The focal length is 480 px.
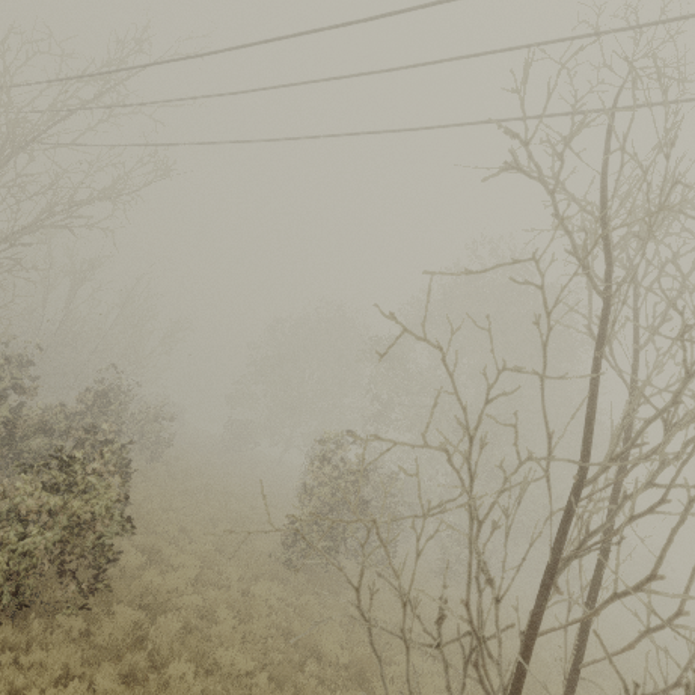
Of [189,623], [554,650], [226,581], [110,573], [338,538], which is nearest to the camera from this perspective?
[189,623]

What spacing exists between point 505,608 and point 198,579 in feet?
42.1

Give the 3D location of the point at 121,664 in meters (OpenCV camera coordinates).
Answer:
(-3.16, 4.41, 6.80)

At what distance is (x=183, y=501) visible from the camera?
697 inches

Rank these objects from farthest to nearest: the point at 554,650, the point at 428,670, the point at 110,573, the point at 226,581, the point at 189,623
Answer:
1. the point at 554,650
2. the point at 226,581
3. the point at 428,670
4. the point at 110,573
5. the point at 189,623

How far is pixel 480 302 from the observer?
2891 centimetres

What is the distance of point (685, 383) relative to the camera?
4.93 metres

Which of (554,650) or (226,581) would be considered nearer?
(226,581)

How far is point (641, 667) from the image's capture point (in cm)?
1682

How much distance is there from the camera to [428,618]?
541 inches

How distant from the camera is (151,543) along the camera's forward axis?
11335 mm

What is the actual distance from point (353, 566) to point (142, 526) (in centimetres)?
689

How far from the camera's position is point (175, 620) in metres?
8.17

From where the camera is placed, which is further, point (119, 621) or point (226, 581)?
point (226, 581)

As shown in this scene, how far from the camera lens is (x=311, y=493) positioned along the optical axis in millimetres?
14114

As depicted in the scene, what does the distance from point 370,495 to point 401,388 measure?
12.0 m

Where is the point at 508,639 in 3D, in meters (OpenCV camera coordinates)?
(4.93, 8.97, 15.31)

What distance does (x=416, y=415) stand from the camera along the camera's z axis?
1119 inches

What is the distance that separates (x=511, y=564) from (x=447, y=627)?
66.1 feet

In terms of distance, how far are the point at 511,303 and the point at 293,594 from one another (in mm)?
21189

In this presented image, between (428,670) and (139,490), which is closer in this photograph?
(428,670)
